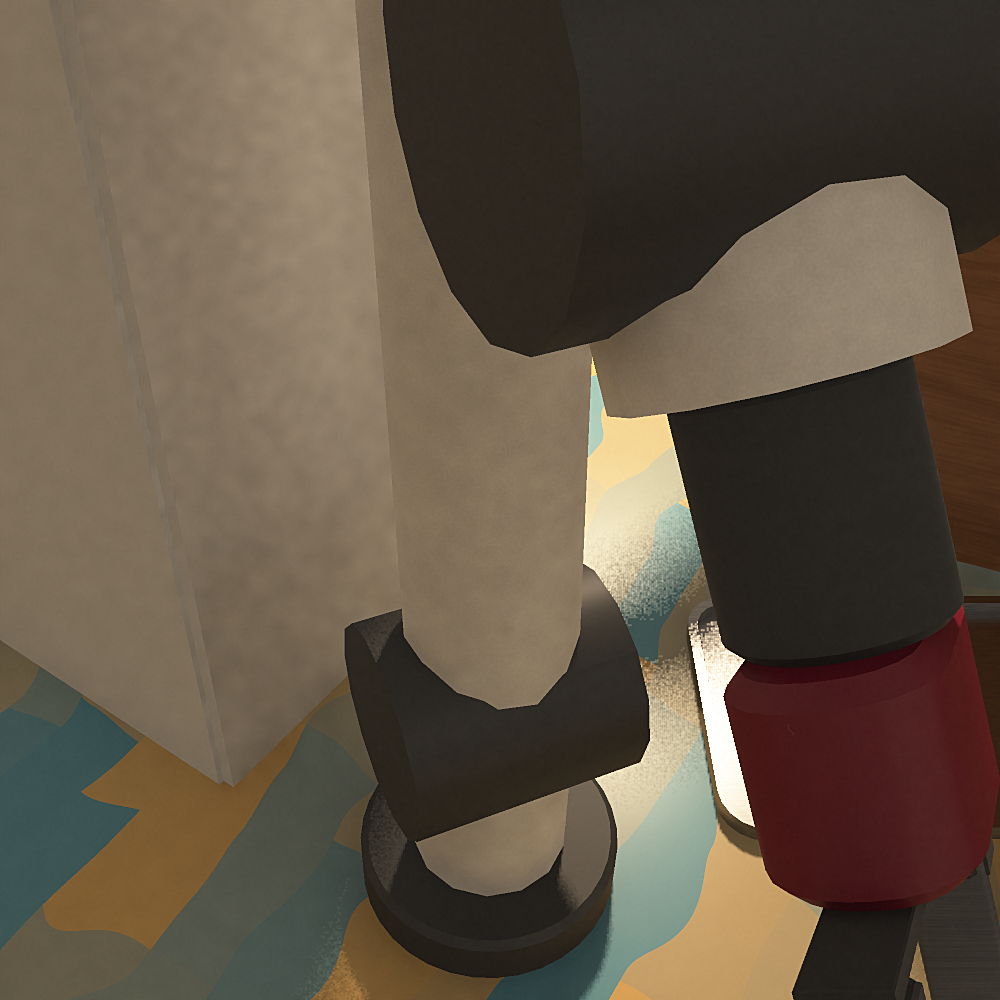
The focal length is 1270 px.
**Question:** How much distance separates the camera from the spot at (545, 407)?
**Answer:** 0.471 metres

**Question:** For this image, determine the depth of the spot at (586, 299).
**Answer:** 0.241 metres

**Question:** In three-dimensional space, how far apart are the spot at (177, 989) and the spot at (586, 299)?
**Answer:** 0.540 metres

**Question:** Estimate depth: the spot at (919, 378).
**Answer:** 0.824 metres

**Question:** I'm trying to tell which is farther from the camera, the spot at (177, 989) or the spot at (151, 77).
**Answer:** The spot at (177, 989)

**Question:** Of the spot at (143, 356) and the spot at (986, 86), is the latter farther from the camera? Return a boolean.
**Answer:** False

